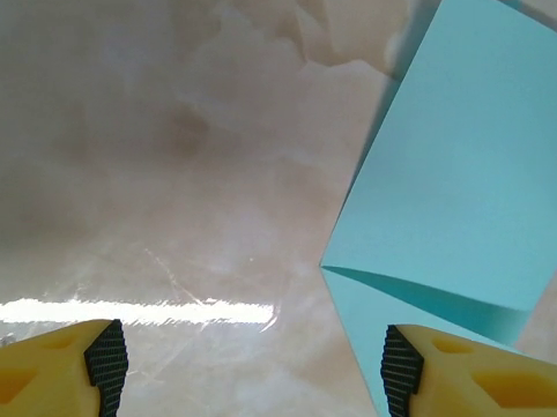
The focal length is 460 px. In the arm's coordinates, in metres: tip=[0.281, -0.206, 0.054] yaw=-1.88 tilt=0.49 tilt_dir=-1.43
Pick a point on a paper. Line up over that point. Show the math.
Paper: pixel (504, 133)
Spot straight below the gripper: (192, 264)
Offset right in the image ~ 0.119 m
Offset up in the image ~ 0.031 m
Image right, in the arm's axes = (cos(yaw), sin(yaw)) = (cos(-1.88), sin(-1.88)) = (-0.304, -0.953)
Image up, in the arm's axes = (-sin(yaw), cos(yaw)) = (0.953, -0.304)
Move = offset right * image right + offset up * image up = 0.119 * (-0.304, -0.953) + 0.031 * (0.953, -0.304) = (-0.007, -0.123) m
New position = tip + move = (0.281, -0.206) + (-0.007, -0.123) = (0.274, -0.329) m
Distance to move = sqrt((-0.007)**2 + (-0.123)**2) = 0.123 m
Lined up before moving (within 0.02 m)? 0.123 >= 0.02, so no
